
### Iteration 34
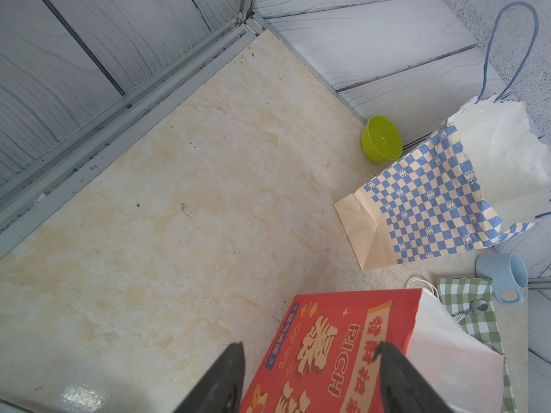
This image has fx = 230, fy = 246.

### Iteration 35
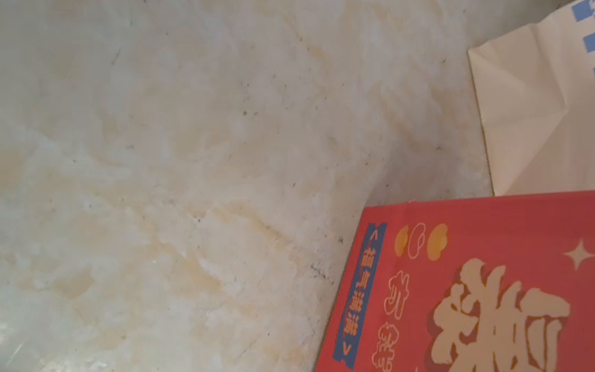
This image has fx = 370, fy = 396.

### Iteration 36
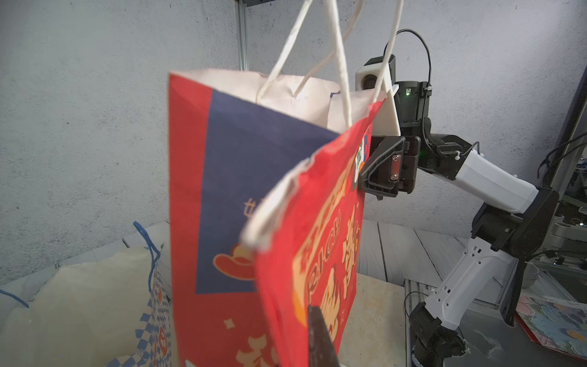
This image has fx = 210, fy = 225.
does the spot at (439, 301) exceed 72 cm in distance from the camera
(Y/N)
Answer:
N
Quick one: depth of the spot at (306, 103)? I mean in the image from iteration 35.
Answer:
27.8 cm
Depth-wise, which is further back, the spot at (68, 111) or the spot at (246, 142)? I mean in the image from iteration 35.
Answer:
the spot at (246, 142)
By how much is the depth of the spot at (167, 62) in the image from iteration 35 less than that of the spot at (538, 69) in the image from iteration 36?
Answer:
27.5 cm
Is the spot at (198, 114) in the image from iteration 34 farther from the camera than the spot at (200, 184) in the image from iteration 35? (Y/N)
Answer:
Y
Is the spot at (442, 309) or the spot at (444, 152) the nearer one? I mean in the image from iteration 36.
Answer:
the spot at (444, 152)
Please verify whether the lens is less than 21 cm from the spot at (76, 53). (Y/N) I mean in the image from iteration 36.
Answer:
N
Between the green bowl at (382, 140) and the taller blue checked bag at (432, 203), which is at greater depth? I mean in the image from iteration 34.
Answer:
the green bowl
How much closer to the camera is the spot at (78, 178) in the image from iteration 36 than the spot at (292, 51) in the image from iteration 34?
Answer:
12.2 cm
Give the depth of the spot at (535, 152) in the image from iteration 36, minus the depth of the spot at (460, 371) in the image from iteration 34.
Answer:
39.6 cm
